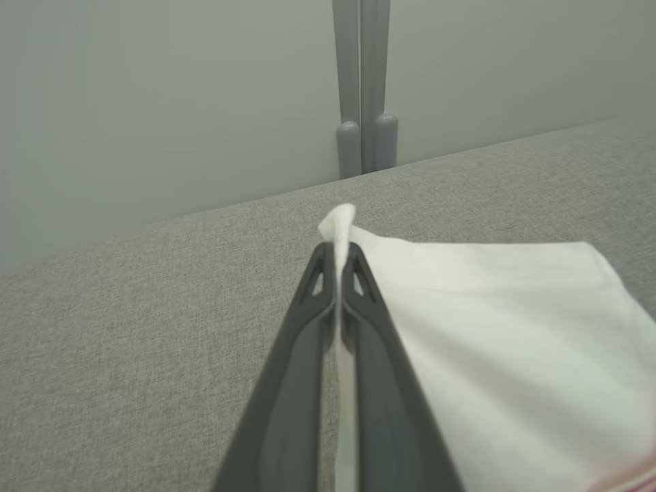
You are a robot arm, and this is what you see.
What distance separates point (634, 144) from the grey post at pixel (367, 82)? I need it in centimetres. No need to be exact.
About 34 centimetres.
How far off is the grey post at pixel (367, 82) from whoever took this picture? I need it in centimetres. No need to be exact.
About 49 centimetres.
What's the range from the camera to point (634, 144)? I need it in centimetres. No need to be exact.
About 27 centimetres.
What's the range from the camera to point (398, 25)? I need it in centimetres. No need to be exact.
About 43 centimetres.
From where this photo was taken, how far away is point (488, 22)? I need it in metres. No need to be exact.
About 0.45 metres.
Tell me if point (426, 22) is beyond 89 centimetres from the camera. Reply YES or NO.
NO.
